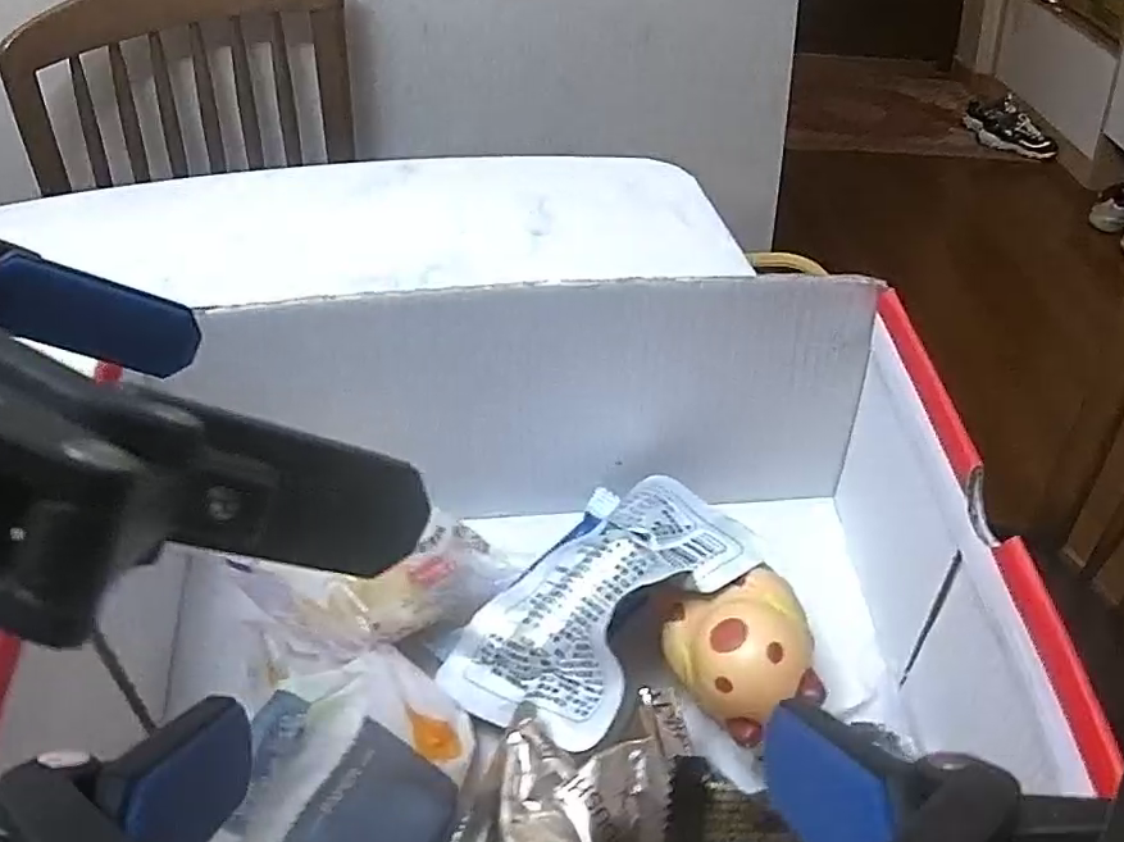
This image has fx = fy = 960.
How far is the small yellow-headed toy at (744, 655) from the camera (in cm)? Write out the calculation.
True size ≈ 4.4 cm
Edge pixels: (683, 687), (808, 624)
Size in pixels = sqrt((808 - 683)^2 + (687 - 624)^2) = 140 px
Distance = focal length * true size / size in pixels = 960 * 4.4 / 140 = 30.2 cm
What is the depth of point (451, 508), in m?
0.387
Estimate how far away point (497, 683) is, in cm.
31.7
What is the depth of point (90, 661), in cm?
27.5
